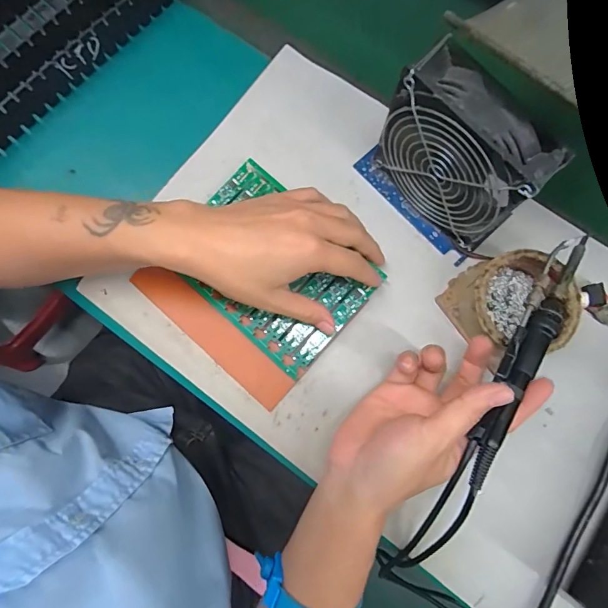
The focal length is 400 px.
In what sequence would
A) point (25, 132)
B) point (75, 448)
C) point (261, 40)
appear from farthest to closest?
point (261, 40)
point (25, 132)
point (75, 448)

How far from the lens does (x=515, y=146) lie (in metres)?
0.26

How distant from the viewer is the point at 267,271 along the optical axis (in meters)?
0.28

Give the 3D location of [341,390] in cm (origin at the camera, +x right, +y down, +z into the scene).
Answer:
(3.2, 7.5, 34.4)

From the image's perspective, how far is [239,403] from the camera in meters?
0.34

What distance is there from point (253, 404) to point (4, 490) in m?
0.18

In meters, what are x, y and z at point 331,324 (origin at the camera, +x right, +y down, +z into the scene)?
(0.023, 0.017, 0.330)

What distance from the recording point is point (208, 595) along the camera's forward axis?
32.6 cm

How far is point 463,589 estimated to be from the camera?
0.32 metres

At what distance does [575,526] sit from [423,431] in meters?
0.17

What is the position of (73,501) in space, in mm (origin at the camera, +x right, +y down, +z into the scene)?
(-177, 152, 305)

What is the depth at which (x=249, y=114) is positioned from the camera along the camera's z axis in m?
0.39

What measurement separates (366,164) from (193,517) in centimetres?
37.7

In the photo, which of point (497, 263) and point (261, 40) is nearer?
point (497, 263)

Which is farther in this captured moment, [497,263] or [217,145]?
[217,145]

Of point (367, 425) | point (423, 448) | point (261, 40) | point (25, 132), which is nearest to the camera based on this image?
point (423, 448)

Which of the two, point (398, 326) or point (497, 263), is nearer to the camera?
point (497, 263)

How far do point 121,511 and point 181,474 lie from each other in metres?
0.09

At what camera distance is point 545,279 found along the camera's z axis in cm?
30.0

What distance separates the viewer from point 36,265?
300 millimetres

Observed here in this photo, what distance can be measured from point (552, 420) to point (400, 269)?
182mm

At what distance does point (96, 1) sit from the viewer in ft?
1.25

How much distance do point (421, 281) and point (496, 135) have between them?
140mm
